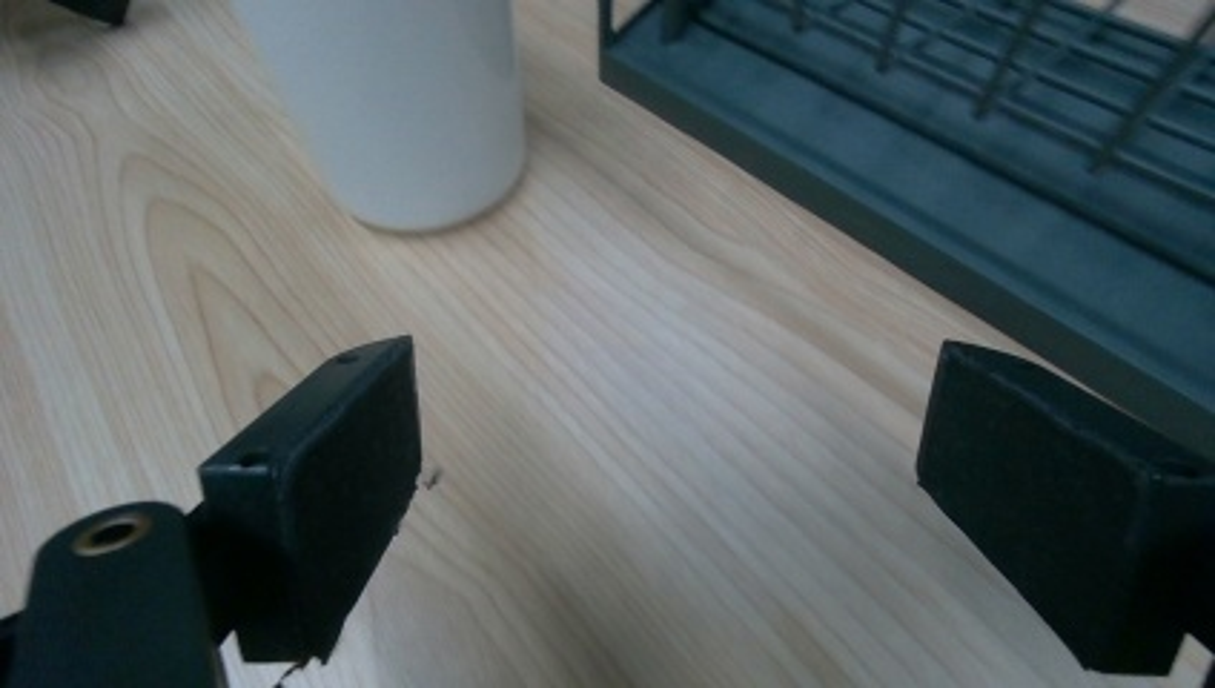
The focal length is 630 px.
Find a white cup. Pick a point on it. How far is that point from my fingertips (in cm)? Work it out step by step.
Where the fingertips would meet: at (655, 379), depth ≈ 11.2 cm
White cup: at (394, 70), depth ≈ 14.5 cm
Ahead = object depth − fingertip depth = 14.5 − 11.2 = 3.3 cm
Right of the fingertips ≈ -5.9 cm
Down from the fingertips ≈ -7.0 cm
Distance = √(ahead² + right² + down²) = √(3.3² + (-5.9)² + (-7.0)²) = 9.7 cm
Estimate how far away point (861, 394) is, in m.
0.157
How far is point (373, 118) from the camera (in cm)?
15.4
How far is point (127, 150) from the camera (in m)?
0.218
